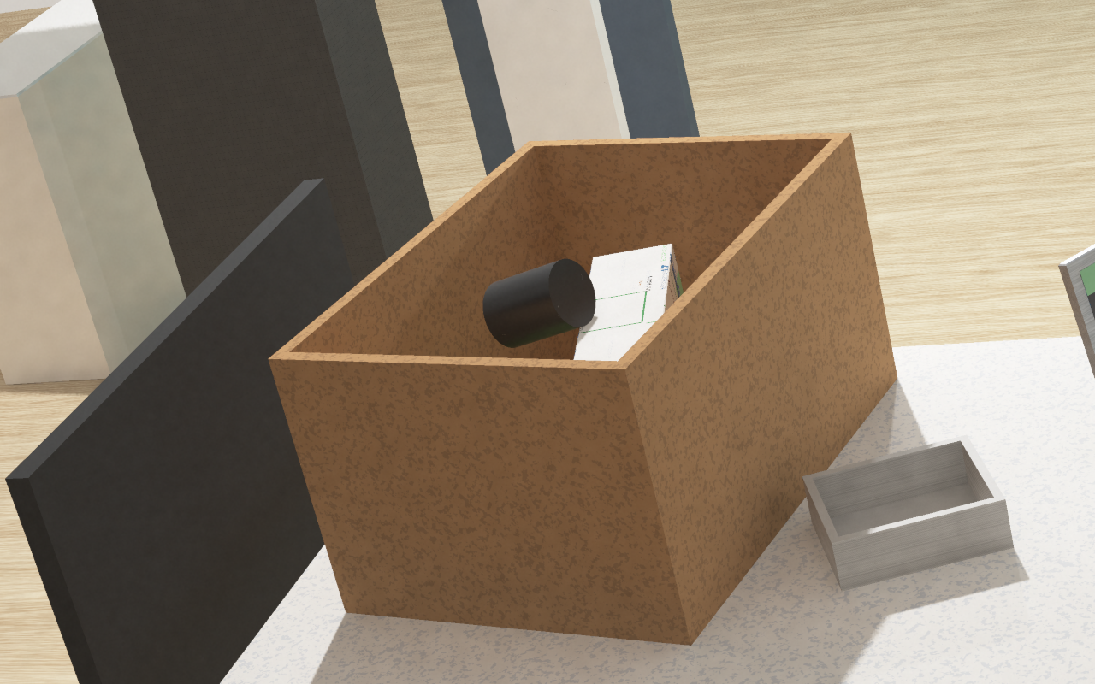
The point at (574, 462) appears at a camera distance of 1.70 metres.
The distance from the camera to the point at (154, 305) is 4.73 metres.
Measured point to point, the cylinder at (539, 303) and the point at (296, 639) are 0.32 metres apart.
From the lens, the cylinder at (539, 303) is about 1.83 metres away.
